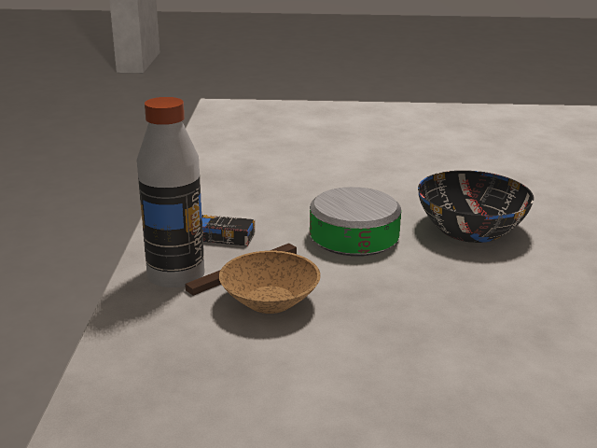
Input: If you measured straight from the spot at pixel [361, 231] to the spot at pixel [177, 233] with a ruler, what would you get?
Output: Approx. 16.3 cm.
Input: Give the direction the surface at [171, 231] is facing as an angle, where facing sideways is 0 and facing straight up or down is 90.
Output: Approx. 0 deg.
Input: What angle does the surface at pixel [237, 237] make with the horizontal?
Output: Approx. 90 deg.
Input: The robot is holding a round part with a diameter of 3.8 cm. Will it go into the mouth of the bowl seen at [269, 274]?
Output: Yes.
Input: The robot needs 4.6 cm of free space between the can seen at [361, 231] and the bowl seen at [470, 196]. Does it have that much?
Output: No.
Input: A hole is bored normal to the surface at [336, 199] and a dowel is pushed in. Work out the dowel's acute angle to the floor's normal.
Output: Approx. 0 deg.
